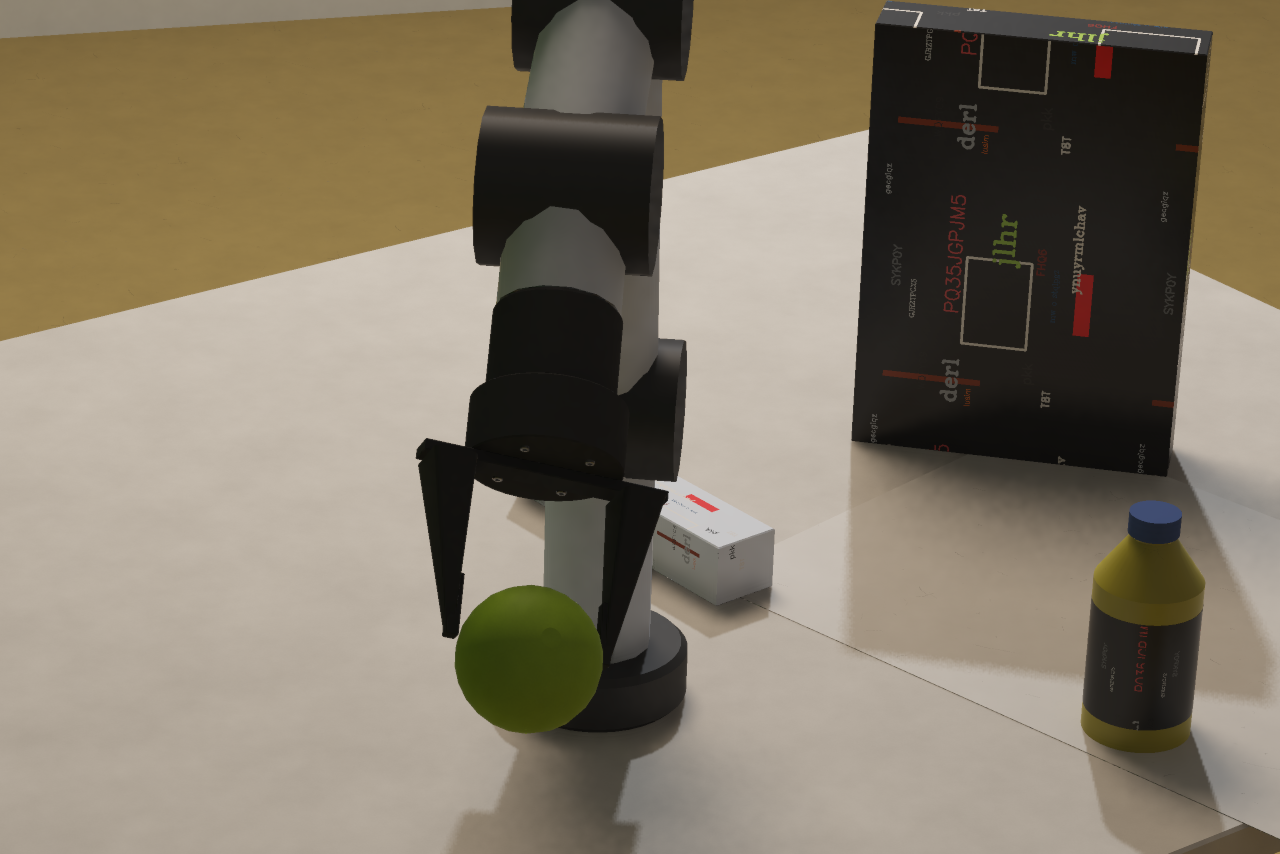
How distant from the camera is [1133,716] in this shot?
87.48 inches

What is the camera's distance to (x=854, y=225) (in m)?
2.967

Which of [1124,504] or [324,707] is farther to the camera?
[1124,504]

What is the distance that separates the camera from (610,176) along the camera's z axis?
1.936 metres

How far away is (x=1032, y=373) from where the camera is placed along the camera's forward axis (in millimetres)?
2560

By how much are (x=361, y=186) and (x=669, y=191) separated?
1968 millimetres

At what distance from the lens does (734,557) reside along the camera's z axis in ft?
7.799

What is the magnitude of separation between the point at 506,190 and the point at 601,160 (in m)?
0.050

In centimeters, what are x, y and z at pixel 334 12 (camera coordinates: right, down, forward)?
(-44.0, -59.7, 554.5)

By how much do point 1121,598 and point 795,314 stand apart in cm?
65.6

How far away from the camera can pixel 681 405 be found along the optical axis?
7.240 ft

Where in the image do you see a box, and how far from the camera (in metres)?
(1028, 235), 2.521 metres

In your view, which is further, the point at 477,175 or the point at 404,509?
the point at 404,509

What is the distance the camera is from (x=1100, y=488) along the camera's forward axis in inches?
100.49

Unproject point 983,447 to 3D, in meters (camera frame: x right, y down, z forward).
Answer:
(0.231, 0.014, 2.590)

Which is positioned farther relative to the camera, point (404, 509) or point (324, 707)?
point (404, 509)

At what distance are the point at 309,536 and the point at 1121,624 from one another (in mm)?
550

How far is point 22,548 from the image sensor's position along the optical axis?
95.61 inches
